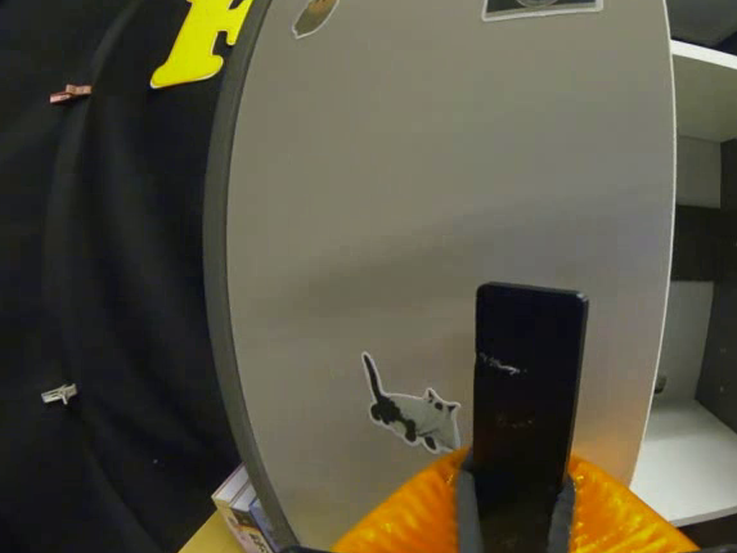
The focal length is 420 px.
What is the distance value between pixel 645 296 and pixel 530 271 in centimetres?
4.2

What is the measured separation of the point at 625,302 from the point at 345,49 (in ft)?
0.546

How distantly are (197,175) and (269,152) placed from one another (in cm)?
52.7

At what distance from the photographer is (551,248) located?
134 mm

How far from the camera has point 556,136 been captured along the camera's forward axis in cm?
12.8

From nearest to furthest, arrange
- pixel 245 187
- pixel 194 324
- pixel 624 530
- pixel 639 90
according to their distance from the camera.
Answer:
pixel 624 530, pixel 639 90, pixel 245 187, pixel 194 324

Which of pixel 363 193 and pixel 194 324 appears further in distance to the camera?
pixel 194 324

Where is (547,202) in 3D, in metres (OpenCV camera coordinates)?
(0.061, -0.030, 0.133)

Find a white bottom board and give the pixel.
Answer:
(701,466)

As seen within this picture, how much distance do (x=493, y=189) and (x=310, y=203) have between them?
77 mm

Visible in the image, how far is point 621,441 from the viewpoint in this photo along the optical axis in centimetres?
12.2

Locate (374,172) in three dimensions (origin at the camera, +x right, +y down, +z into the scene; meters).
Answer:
(0.001, -0.046, 0.164)

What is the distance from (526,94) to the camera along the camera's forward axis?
13.2cm

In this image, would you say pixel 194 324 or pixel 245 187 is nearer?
pixel 245 187

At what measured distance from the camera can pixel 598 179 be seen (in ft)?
0.401

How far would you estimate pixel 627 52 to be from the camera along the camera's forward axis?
10.9 cm

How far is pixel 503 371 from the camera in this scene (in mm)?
103

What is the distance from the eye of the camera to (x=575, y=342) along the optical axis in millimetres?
94
